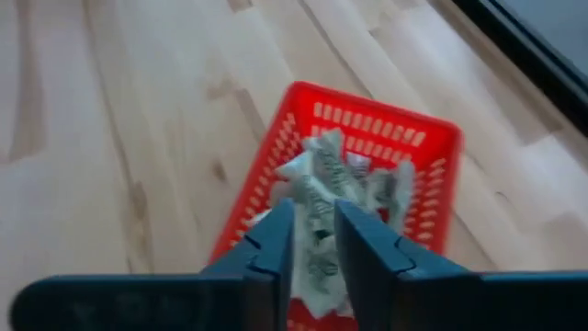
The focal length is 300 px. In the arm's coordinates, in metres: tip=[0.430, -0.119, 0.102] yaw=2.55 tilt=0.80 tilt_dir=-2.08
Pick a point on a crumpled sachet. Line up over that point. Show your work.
Crumpled sachet: pixel (320, 221)
Going straight down, the gripper lands at: (321, 251)
Offset right in the picture ≈ 0.000 m
Offset up in the picture ≈ 0.017 m
Picture right, in the arm's axes = (cos(yaw), sin(yaw)) = (cos(2.55), sin(2.55)) = (-0.830, 0.558)
Picture up, in the arm's axes = (-sin(yaw), cos(yaw)) = (-0.558, -0.830)
Move = offset right × picture right + offset up × picture up = 0.000 × (-0.830, 0.558) + 0.017 × (-0.558, -0.830) = (-0.009, -0.014) m
New position = tip + move = (0.430, -0.119) + (-0.009, -0.014) = (0.421, -0.133) m
Distance to move = √((-0.009)² + (-0.014)²) = 0.017 m
Lined up already (within 0.02 m)? 0.017 < 0.02, so yes
